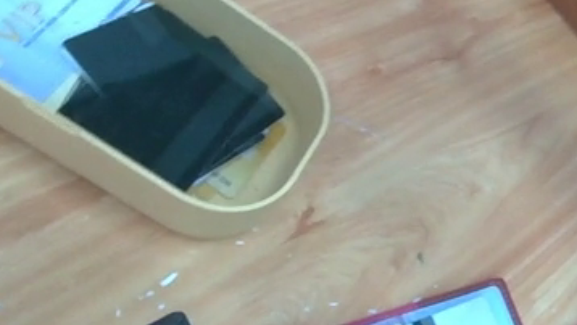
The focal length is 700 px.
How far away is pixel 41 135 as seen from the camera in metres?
0.314

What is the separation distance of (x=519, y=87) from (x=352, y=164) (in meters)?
0.147

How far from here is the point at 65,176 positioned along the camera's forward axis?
13.03 inches

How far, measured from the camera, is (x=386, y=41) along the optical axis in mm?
432

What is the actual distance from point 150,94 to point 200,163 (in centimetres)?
4.0

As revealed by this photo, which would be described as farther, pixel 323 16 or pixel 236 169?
pixel 323 16

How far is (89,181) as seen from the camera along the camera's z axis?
334 mm

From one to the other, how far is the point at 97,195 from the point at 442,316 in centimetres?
17.5

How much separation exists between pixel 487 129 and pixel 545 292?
0.355ft

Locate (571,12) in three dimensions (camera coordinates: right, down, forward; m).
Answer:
(0.205, -0.110, 0.494)

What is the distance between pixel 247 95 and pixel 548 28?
0.254 m

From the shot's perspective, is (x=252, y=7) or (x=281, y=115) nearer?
(x=281, y=115)

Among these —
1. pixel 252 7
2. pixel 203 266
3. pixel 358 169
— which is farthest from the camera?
pixel 252 7

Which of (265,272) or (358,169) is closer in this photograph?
(265,272)

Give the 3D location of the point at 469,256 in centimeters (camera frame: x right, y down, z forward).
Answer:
(10.2, 5.3, 38.1)

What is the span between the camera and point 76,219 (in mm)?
323

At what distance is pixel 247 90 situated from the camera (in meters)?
0.359

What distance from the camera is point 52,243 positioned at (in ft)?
1.034

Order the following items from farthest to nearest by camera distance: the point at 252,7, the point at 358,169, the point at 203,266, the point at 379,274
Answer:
the point at 252,7, the point at 358,169, the point at 379,274, the point at 203,266

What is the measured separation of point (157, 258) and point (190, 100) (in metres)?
0.076

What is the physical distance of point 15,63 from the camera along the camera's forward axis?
13.03 inches

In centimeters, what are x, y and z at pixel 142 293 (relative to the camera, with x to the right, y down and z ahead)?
(-6.3, 5.9, 31.6)

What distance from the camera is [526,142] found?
434mm
